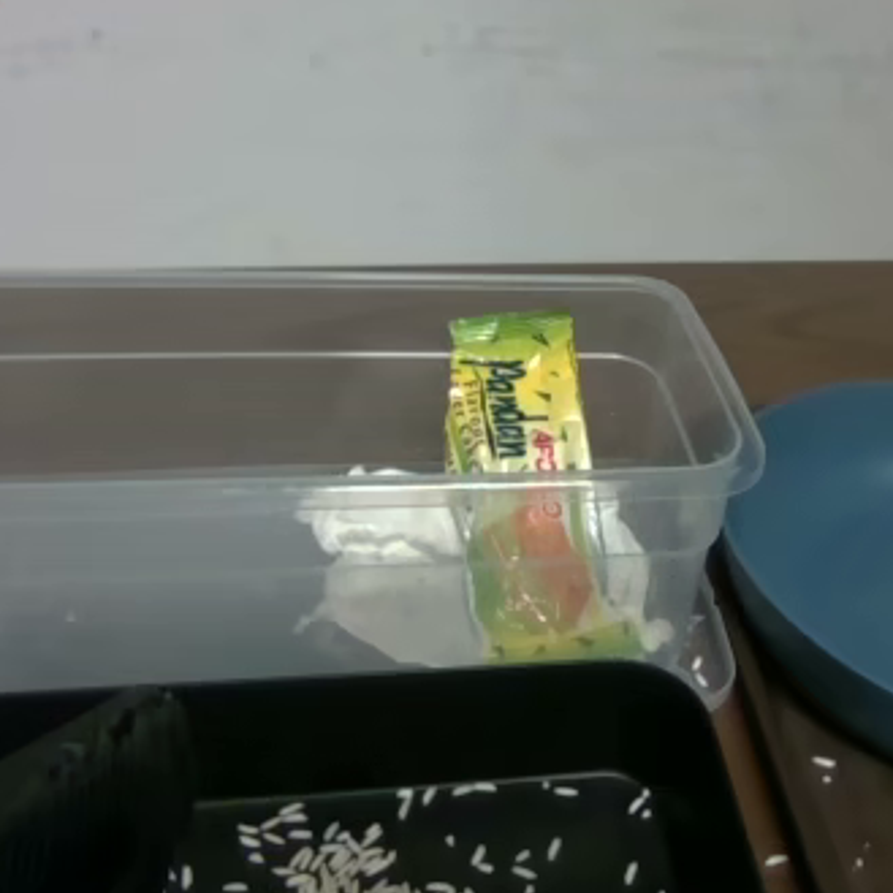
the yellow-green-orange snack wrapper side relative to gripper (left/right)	left
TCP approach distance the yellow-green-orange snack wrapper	21.0 centimeters
